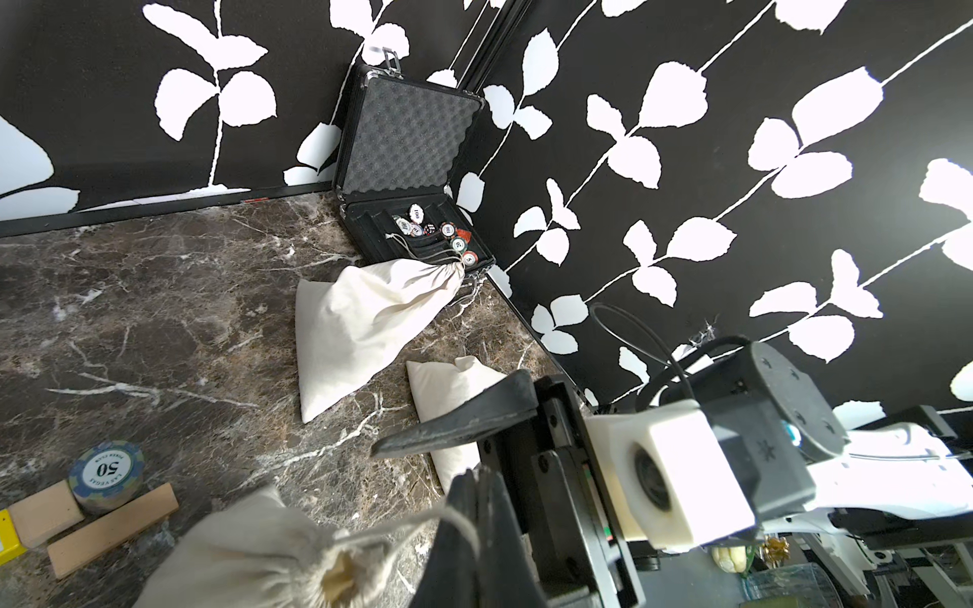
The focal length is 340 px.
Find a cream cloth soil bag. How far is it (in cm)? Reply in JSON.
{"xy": [360, 317], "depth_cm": 44.3}
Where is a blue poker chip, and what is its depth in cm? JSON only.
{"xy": [106, 471], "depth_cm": 26.6}
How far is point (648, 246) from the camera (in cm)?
68.0
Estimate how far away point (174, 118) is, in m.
0.417
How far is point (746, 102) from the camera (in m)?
0.534
